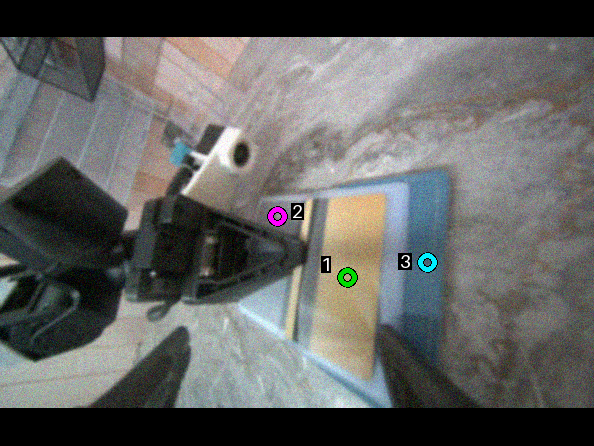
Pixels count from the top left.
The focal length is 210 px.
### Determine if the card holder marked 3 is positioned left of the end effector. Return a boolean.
False

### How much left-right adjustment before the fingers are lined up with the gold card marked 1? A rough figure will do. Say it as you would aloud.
Thirty-six millimetres right

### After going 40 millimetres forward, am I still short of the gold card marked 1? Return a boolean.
False

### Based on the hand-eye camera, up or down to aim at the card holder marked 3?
Up

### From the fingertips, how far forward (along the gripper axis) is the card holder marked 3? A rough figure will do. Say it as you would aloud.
Nine millimetres

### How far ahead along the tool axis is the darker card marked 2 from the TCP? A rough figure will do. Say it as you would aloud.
Ninety-two millimetres

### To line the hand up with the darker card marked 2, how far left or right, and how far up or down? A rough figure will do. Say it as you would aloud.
Two millimetres left, then twelve millimetres up

